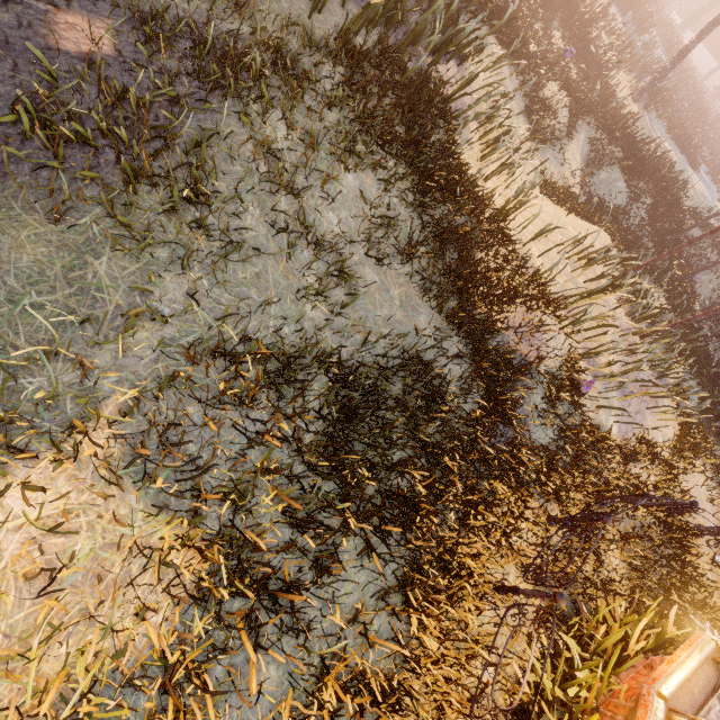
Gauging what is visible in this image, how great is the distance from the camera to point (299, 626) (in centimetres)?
338

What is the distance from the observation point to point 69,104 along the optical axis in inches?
135

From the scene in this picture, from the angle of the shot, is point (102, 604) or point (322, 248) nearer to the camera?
point (102, 604)

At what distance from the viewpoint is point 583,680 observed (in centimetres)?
514

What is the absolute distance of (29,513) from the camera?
7.77 feet

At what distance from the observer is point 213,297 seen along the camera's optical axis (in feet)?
12.2

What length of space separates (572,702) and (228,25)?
34.7ft

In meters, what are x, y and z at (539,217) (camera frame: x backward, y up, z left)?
(-10.87, 4.30, -5.42)

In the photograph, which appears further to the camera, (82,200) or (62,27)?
(62,27)

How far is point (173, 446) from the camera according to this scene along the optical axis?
112 inches

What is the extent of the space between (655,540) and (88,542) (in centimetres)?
1107

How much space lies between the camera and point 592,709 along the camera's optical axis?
5.25 metres

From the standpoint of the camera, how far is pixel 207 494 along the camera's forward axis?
9.35ft

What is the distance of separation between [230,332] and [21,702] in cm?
287

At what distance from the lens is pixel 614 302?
11.5 m

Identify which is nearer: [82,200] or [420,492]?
[82,200]

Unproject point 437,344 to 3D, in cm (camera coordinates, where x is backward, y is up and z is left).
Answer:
(-565, 24, -121)

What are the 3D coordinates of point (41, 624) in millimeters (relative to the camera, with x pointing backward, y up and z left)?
(-2238, -1647, 1983)

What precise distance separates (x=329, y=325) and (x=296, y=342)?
655 millimetres

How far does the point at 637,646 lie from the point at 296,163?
9.23m

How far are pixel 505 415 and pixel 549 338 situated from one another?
206cm

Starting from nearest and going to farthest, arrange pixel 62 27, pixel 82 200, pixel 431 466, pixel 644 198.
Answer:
pixel 82 200, pixel 62 27, pixel 431 466, pixel 644 198

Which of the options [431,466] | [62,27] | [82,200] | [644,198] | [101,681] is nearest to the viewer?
[101,681]
